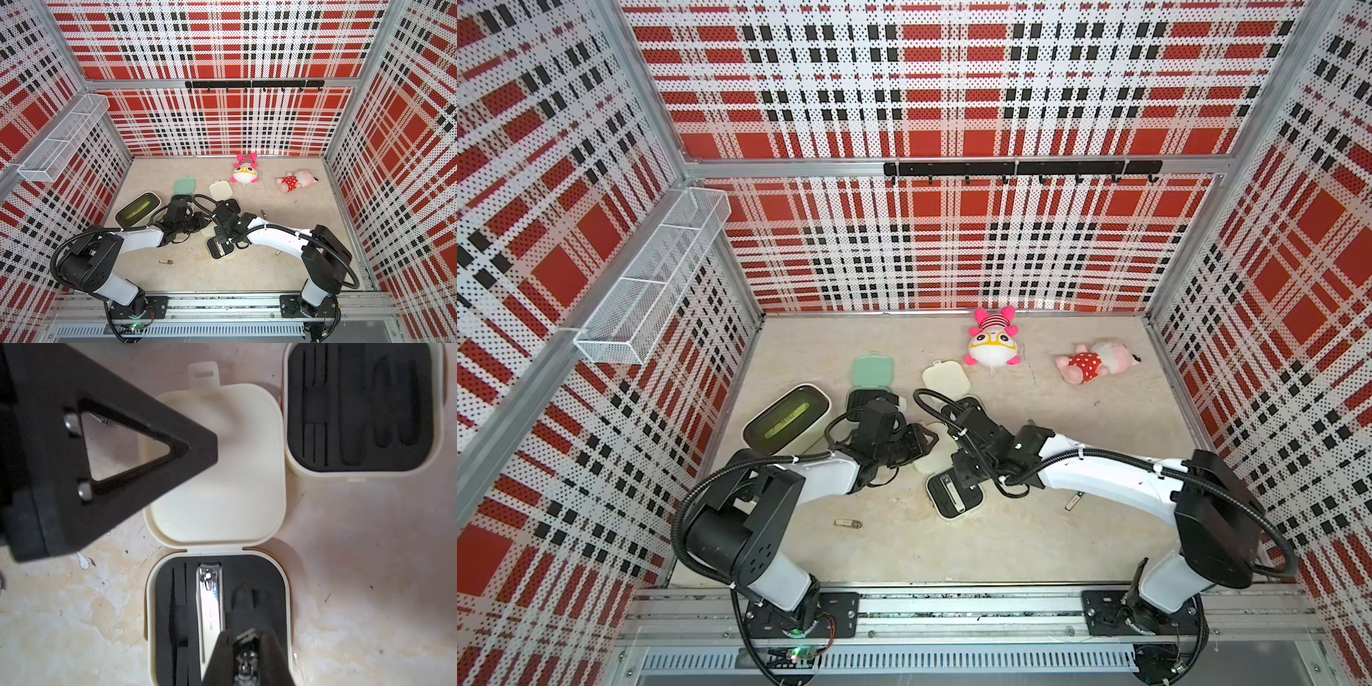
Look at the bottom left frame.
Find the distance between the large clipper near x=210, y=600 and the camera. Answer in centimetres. 16.6 centimetres
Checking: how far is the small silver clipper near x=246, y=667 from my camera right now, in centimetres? 8.5 centimetres
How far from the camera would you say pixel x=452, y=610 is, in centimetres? 15.1 centimetres
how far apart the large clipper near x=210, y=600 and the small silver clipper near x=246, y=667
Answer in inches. 3.3 inches
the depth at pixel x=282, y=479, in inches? 6.6 inches
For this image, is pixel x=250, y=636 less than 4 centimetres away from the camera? nope
